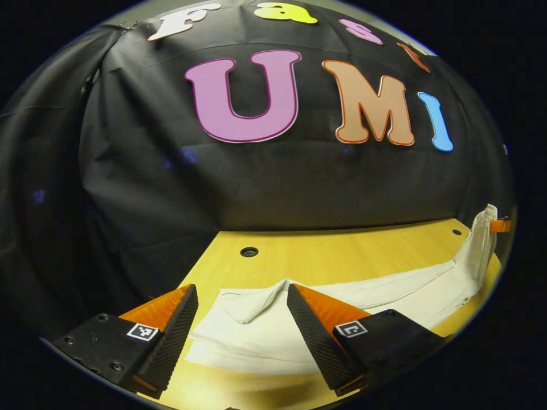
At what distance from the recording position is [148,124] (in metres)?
0.378

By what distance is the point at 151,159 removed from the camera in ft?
1.390

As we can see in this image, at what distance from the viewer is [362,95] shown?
0.375 metres

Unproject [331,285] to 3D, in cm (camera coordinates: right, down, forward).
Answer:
(13.3, 19.6, 35.0)

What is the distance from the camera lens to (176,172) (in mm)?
460

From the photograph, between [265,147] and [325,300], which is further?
[265,147]

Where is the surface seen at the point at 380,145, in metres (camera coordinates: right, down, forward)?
(0.323, -0.194, 0.444)

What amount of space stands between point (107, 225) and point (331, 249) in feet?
2.507

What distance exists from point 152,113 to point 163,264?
0.602 meters

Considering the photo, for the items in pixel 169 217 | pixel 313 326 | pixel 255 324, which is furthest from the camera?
pixel 169 217

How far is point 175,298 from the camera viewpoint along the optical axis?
0.098m

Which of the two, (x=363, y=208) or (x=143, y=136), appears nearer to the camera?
(x=143, y=136)

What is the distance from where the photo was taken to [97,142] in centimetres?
33.4

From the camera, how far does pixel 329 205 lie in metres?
0.533

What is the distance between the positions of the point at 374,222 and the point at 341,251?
19.0 cm

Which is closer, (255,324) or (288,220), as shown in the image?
(255,324)

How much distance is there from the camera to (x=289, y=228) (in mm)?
585

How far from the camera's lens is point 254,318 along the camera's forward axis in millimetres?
267

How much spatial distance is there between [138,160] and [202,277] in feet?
1.378

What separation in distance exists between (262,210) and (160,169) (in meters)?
0.335

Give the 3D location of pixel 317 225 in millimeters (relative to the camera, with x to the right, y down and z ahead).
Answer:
(142, 75, 574)

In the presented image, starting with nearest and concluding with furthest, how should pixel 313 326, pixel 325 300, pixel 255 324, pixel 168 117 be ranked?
pixel 313 326 < pixel 325 300 < pixel 255 324 < pixel 168 117

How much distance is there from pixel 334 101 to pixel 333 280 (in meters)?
0.497
